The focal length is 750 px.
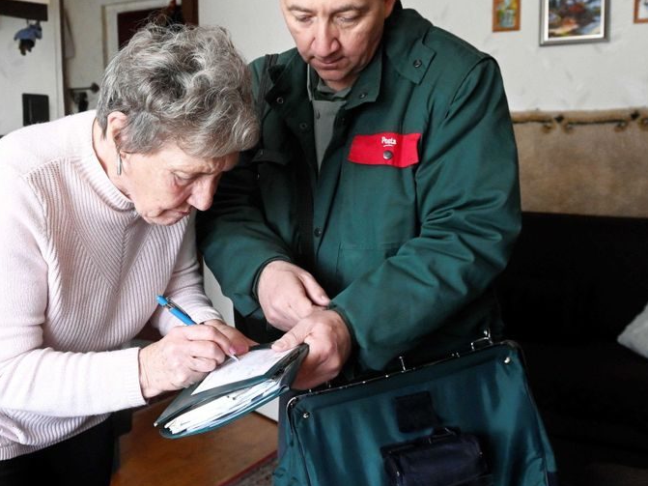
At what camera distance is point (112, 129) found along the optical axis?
0.99m

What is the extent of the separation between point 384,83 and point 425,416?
506mm

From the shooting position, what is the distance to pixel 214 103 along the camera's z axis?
0.96 metres

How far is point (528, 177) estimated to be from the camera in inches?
137

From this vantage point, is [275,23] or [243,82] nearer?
[243,82]

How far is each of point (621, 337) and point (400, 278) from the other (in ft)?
6.99

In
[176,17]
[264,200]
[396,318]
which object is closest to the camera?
[396,318]

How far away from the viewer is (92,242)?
1081 millimetres

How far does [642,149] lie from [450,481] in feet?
8.55

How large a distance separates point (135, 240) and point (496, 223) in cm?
55

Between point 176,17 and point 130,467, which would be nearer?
point 130,467

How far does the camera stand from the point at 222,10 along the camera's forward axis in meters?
3.64

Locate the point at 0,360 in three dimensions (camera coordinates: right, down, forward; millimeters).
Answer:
(-427, 156, 966)

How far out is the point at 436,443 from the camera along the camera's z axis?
109 cm

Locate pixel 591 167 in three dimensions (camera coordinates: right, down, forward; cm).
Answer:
(117, -33, 337)

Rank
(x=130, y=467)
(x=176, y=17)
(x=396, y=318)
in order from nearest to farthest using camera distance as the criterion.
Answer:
(x=396, y=318) < (x=130, y=467) < (x=176, y=17)

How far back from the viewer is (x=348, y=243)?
1.18 meters

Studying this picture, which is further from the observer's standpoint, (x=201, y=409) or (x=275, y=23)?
(x=275, y=23)

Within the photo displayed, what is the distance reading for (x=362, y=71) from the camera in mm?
1172

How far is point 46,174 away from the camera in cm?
100

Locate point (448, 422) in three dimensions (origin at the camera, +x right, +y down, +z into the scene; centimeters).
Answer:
(18, 26, 113)

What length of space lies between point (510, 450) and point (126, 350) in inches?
23.2

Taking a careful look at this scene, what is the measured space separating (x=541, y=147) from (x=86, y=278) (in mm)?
2778
